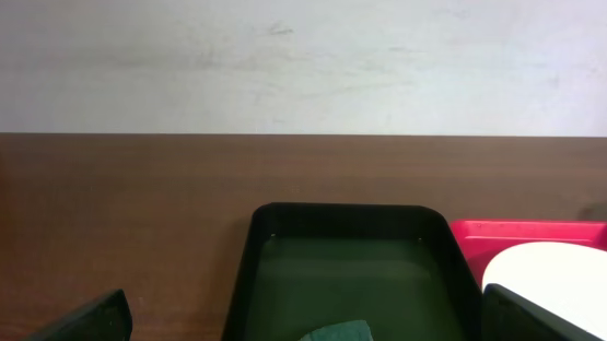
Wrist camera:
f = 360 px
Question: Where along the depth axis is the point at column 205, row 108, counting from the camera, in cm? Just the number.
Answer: 61.1

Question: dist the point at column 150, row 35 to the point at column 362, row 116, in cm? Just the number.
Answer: 36.5

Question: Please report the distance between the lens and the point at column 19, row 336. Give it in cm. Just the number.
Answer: 27.2

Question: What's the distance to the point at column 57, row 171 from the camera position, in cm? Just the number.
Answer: 51.0

